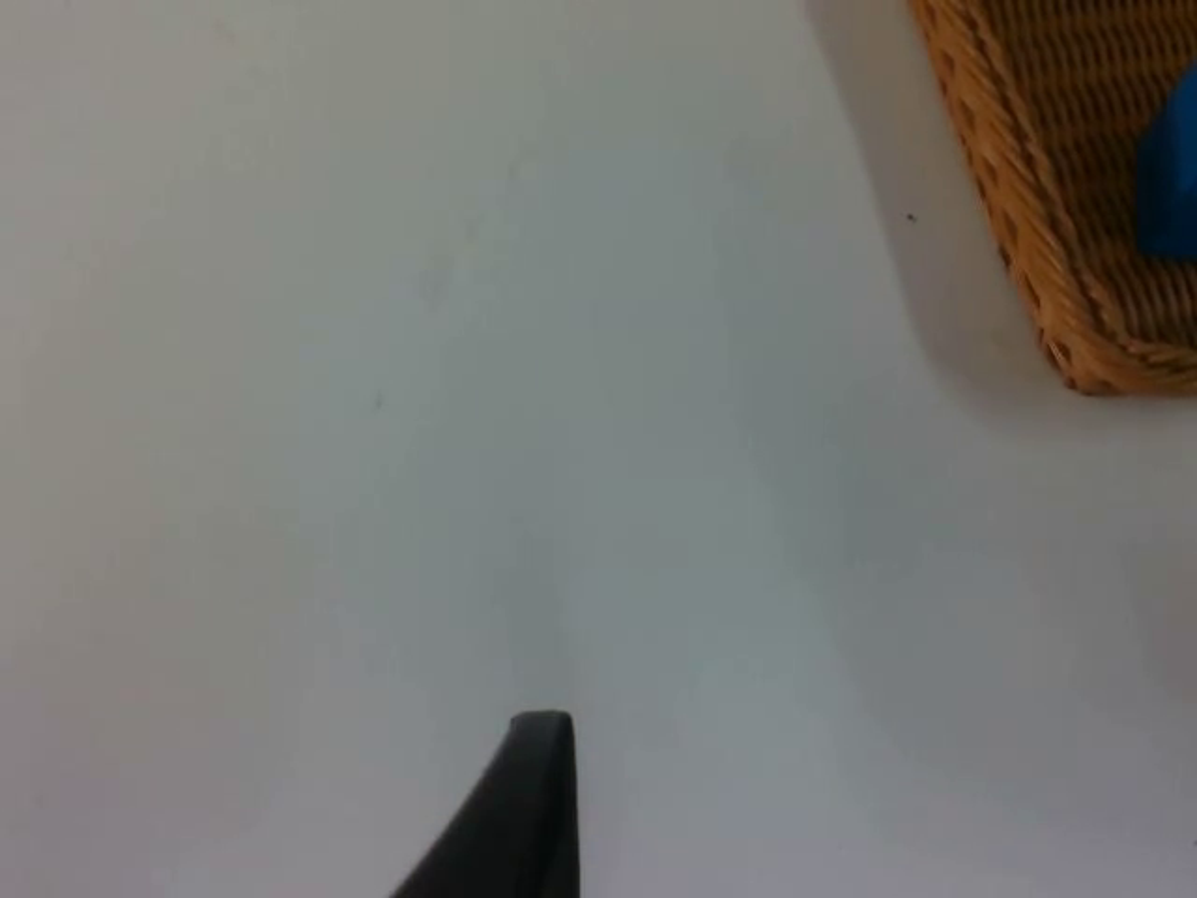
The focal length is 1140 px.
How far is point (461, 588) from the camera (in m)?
0.381
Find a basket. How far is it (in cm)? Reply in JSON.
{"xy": [1053, 85], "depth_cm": 44.6}
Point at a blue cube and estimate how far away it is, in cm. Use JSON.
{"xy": [1166, 176], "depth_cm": 40.0}
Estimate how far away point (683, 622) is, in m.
0.378
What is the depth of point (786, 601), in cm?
38.2
